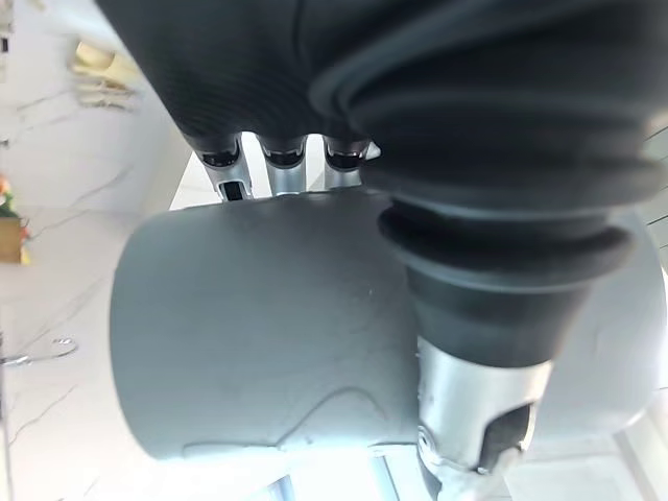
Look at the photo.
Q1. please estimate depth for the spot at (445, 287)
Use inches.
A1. Approximately 2.4 inches.

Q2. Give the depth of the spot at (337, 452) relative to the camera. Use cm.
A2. Close to 9.2 centimetres.

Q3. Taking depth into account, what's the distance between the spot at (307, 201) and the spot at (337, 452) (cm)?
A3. About 7.4 centimetres, straight-line.

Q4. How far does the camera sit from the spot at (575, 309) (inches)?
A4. I'd estimate 2.4 inches.

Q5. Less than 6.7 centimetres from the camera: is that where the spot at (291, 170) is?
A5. no

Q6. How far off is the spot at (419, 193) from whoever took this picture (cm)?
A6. 5.6 centimetres or so.

